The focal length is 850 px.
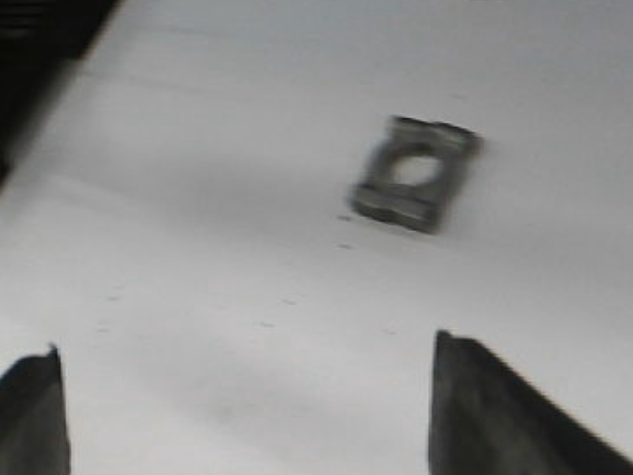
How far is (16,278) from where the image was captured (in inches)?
17.39

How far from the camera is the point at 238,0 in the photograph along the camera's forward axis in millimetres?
505

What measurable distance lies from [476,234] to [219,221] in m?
0.125

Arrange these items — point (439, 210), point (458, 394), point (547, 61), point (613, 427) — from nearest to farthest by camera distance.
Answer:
1. point (458, 394)
2. point (613, 427)
3. point (439, 210)
4. point (547, 61)

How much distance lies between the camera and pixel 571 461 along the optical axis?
0.281 feet

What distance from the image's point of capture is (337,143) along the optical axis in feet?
1.392

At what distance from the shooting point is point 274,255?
399 mm

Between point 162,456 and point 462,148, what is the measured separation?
7.37 inches

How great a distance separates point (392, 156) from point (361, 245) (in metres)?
0.045

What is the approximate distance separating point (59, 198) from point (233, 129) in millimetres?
105

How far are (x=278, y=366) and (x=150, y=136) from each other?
0.167 metres

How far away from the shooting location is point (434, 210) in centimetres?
38.1

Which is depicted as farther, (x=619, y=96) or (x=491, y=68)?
(x=491, y=68)

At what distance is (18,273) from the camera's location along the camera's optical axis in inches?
17.48

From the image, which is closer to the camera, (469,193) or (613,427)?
(613,427)

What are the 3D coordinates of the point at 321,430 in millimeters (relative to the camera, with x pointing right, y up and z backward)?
(2, -76, -348)

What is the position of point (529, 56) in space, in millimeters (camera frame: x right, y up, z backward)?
(101, 87, -417)

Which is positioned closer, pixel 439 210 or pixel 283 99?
pixel 439 210

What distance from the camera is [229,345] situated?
0.381 meters

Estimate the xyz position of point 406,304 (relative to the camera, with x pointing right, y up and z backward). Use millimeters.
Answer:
(37, -28, -367)

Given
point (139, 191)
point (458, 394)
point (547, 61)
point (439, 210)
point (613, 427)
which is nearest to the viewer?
point (458, 394)

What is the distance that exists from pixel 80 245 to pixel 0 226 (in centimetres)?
6.0

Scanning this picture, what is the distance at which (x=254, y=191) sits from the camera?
0.424 metres
